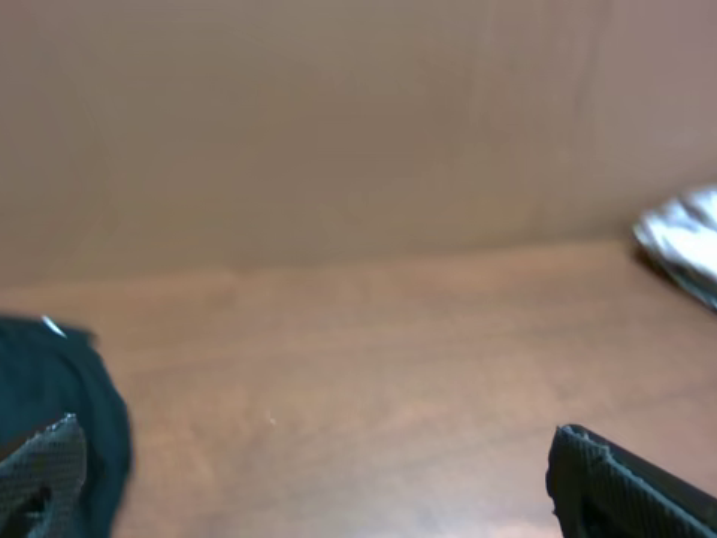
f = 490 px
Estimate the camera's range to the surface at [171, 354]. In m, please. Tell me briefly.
Looking through the camera, the surface at [171, 354] is about 0.507 m away.
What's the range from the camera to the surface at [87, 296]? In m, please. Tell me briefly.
Along the camera's viewing axis, the surface at [87, 296] is 0.579 m out.
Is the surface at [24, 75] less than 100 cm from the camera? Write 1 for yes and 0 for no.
1
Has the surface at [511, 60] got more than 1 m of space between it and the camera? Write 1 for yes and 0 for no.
0
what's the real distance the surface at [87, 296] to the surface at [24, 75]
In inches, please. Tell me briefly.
The surface at [87, 296] and the surface at [24, 75] sit about 10.4 in from each other.
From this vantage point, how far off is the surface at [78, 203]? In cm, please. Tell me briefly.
The depth of the surface at [78, 203] is 53.5 cm.
